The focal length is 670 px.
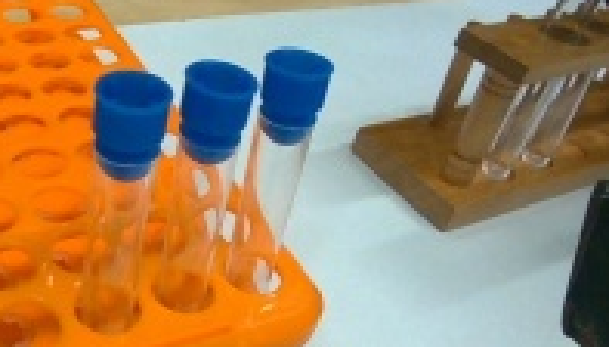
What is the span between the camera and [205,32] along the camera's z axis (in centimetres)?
43.2

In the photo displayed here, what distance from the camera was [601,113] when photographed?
431mm

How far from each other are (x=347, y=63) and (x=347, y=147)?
0.325 ft

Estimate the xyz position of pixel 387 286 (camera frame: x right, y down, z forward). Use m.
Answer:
(0.032, 0.046, 0.283)

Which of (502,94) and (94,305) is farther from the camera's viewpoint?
(502,94)

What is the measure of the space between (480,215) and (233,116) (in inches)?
8.41

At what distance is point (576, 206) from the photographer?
0.371 meters

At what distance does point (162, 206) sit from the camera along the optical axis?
0.211m

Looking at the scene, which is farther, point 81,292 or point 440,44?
point 440,44

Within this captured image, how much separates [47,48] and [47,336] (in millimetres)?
154

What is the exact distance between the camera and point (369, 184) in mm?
339

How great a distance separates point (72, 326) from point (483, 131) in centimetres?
20.9

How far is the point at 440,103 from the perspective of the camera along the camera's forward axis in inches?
14.17

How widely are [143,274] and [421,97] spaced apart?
0.280 metres

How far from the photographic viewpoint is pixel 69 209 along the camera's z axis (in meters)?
0.201

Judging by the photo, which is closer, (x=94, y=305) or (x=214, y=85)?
(x=214, y=85)

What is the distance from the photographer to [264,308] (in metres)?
0.189

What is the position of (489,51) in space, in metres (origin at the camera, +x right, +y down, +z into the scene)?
(0.072, -0.049, 0.286)

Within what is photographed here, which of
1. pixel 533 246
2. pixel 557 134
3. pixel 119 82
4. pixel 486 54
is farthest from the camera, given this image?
pixel 557 134

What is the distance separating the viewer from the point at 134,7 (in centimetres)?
48.7

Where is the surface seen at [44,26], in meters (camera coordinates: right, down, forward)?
(-0.117, -0.067, 0.289)

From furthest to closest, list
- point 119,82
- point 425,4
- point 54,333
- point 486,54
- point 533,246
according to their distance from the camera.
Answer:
point 425,4 > point 533,246 > point 486,54 > point 54,333 > point 119,82

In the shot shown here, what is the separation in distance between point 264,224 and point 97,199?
2.10 inches
